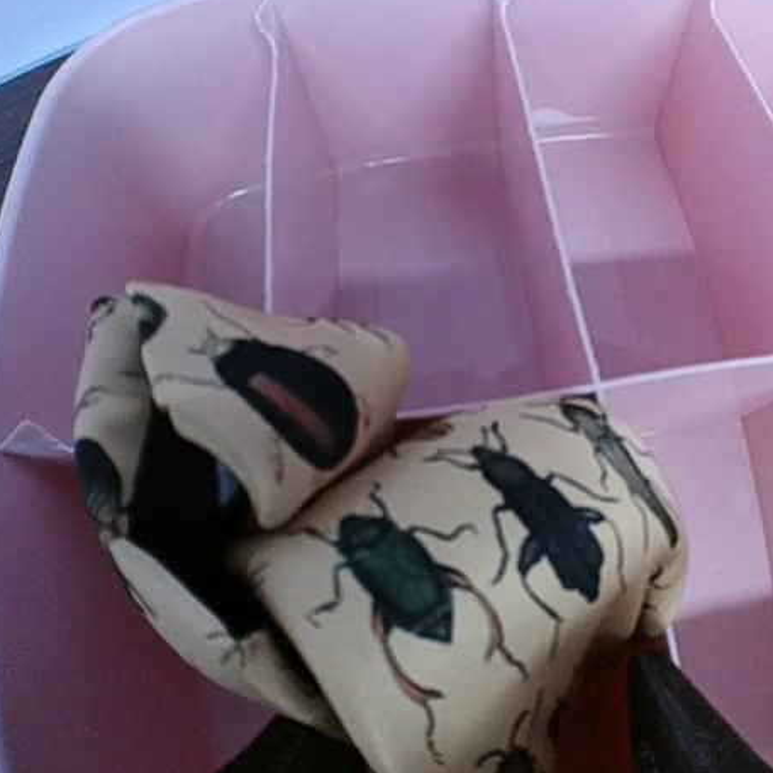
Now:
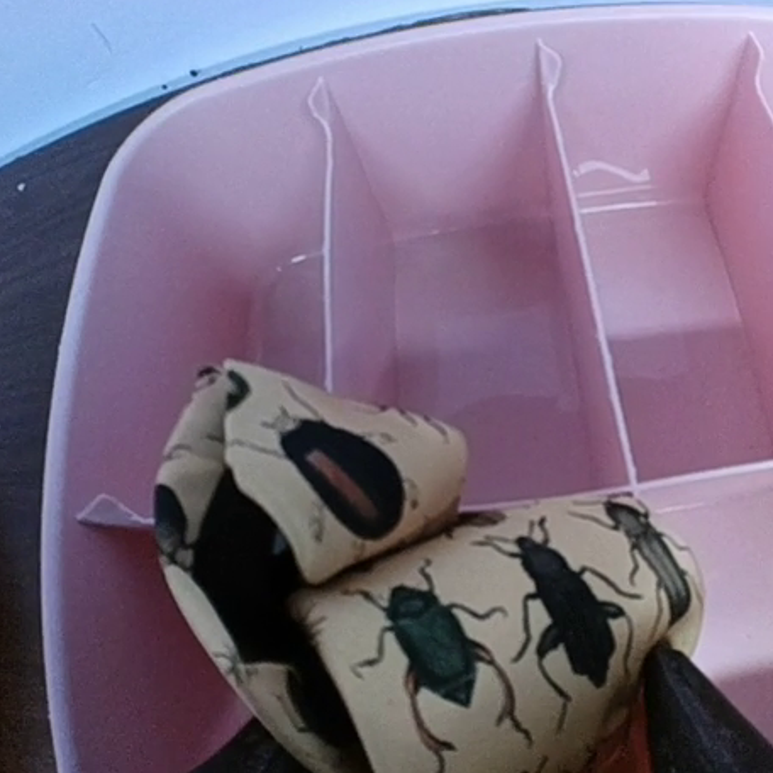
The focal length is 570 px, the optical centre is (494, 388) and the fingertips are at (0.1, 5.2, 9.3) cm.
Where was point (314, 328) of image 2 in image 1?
[255, 266]
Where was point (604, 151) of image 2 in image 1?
[558, 78]
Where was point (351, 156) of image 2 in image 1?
[297, 79]
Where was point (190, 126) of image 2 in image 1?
[132, 47]
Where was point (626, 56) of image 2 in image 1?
out of view
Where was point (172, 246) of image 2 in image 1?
[106, 176]
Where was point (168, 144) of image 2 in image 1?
[108, 66]
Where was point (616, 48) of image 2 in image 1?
out of view
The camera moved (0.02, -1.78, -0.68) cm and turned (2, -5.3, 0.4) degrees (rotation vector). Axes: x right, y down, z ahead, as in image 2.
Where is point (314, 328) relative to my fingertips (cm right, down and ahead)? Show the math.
In image 1: (255, 266)
Lens distortion: too large to triangulate
Depth ≈ 19.3 cm
Right of the camera ≈ -6.3 cm
Down from the camera ≈ -2.1 cm
From the fingertips = (right, down, depth) - fingertips = (-6.3, -2.1, 19.3) - (0.1, 5.2, 9.3) = (-6.4, -7.3, 10.0) cm
If I closed now, would that point be between the fingertips? no
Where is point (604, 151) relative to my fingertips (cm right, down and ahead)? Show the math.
In image 1: (558, 78)
Lens distortion: too large to triangulate
Depth ≈ 17.0 cm
Right of the camera ≈ 3.5 cm
Down from the camera ≈ -7.6 cm
From the fingertips = (right, down, depth) - fingertips = (3.5, -7.6, 17.0) - (0.1, 5.2, 9.3) = (3.4, -12.8, 7.7) cm
If I closed now, would that point be between the fingertips? no
